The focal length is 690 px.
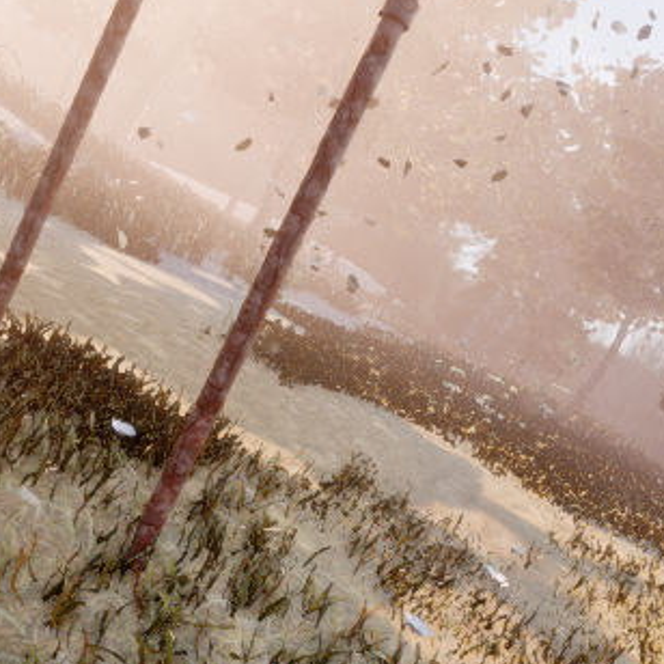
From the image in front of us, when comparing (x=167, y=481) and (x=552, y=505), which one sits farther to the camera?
(x=552, y=505)

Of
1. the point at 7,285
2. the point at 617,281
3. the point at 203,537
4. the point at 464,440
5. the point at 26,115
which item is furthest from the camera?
the point at 617,281

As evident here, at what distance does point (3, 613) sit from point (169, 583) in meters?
1.07

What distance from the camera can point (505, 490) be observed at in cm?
1353

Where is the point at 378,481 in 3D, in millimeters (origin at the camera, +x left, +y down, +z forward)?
(-719, 2321, 10504)

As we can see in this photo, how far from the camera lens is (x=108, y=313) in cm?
1118

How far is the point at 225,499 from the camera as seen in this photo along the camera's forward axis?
5.92m

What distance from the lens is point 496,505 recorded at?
40.9 ft

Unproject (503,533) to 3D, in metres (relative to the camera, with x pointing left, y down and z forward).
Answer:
(-2.85, 3.37, 11.34)

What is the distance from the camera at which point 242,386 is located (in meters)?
11.1

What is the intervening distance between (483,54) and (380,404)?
57.4 metres

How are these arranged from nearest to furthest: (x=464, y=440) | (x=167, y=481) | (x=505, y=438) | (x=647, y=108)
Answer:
(x=167, y=481) < (x=464, y=440) < (x=505, y=438) < (x=647, y=108)

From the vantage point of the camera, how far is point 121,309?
11.9 m

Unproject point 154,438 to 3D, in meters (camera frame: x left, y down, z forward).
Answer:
(1.57, 0.96, 6.08)

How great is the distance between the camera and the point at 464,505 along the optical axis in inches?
461

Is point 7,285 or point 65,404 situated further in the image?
point 65,404

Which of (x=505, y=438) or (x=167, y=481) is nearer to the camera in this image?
(x=167, y=481)

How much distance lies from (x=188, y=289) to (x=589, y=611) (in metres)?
12.6

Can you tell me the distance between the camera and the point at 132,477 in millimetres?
5476

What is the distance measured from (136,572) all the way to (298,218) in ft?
7.51

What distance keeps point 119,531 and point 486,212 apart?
3016 inches

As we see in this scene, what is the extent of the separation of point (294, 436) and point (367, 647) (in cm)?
542

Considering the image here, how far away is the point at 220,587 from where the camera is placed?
187 inches
